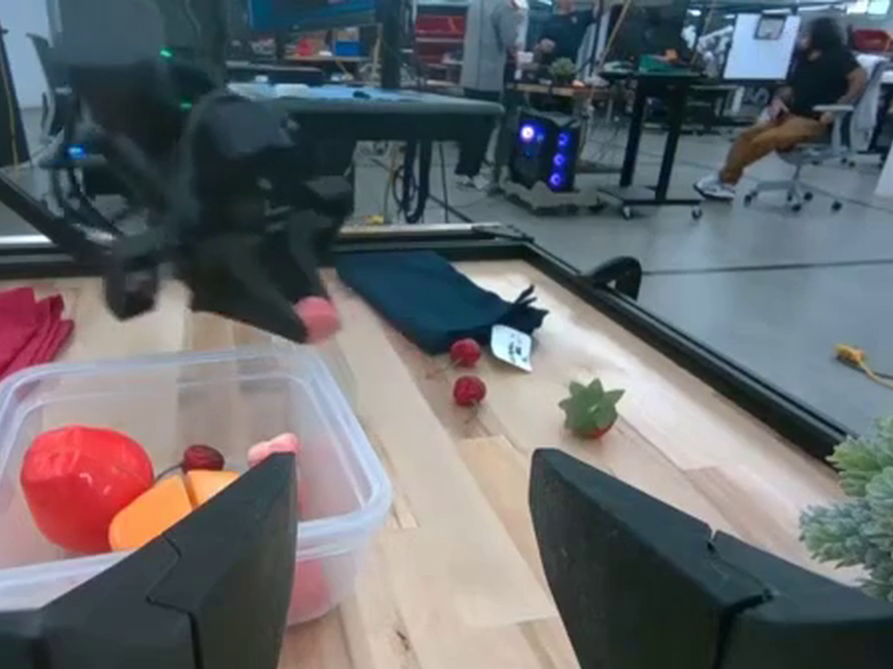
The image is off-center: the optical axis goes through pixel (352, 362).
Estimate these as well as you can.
Locate the small red ball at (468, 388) in 3D relative to the camera. Output x, y, z in centimetres, where the axes are x right, y down, z forward. 8.1, 1.8, 46.1
